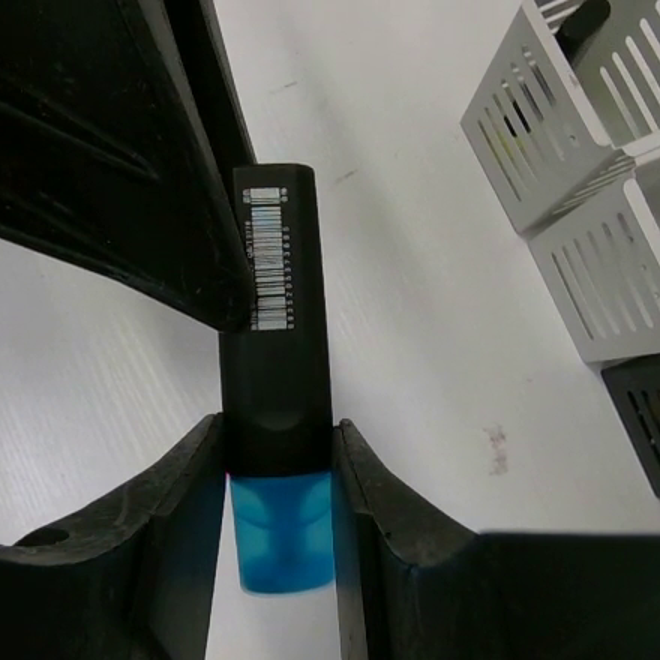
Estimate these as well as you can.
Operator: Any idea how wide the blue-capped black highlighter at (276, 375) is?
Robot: 0.025 m
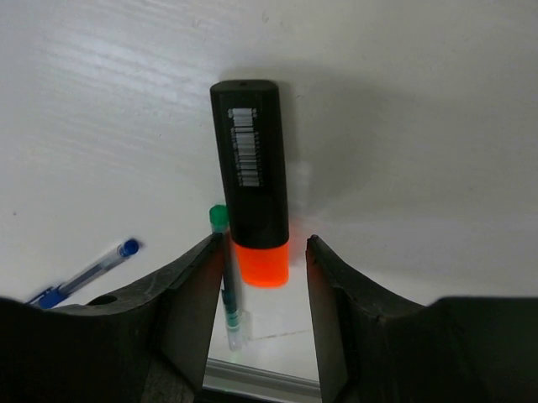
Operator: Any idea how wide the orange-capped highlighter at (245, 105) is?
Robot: 0.025 m
